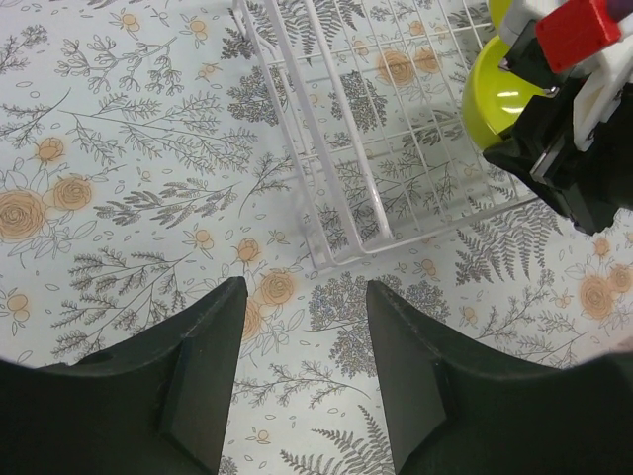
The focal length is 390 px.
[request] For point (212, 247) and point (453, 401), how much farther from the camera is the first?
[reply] 25.4 centimeters
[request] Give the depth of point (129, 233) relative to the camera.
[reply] 30.4 centimeters
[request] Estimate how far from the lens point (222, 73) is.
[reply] 34.6 centimeters
